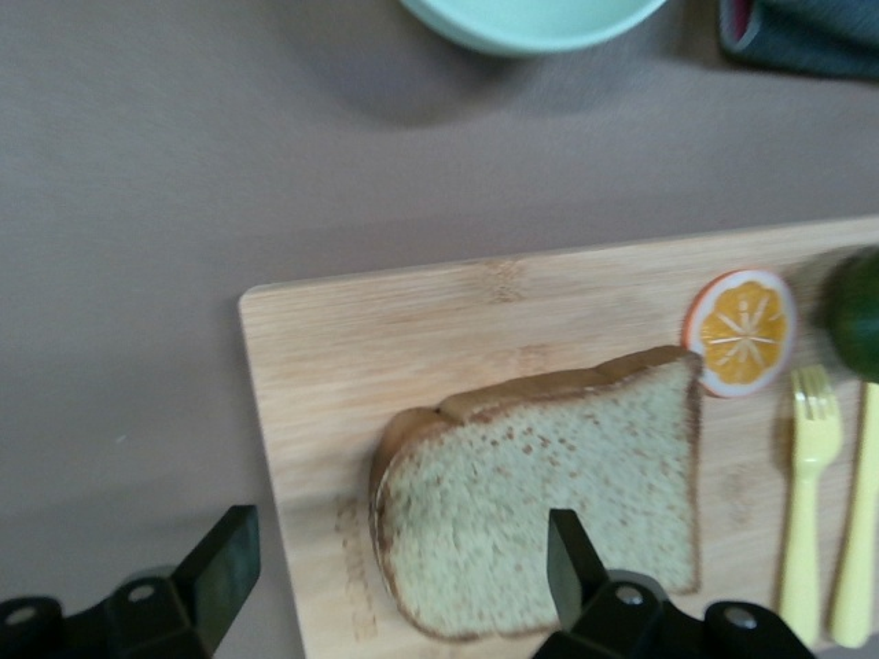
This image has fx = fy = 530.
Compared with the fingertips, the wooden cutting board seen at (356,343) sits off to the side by twenty-two millimetres to the left.
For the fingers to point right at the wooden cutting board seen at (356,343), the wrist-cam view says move up.
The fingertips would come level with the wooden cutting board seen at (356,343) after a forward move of forty-six millimetres.
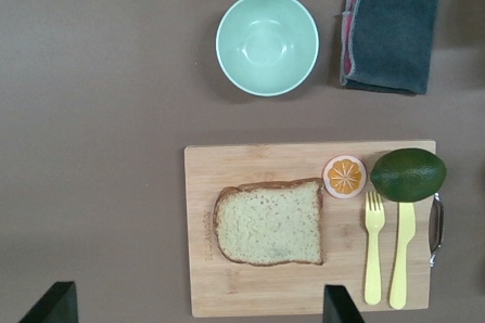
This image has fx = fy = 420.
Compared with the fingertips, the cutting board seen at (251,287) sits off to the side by forty-one millimetres to the right.
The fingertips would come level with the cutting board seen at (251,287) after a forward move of three hundred ninety-three millimetres.
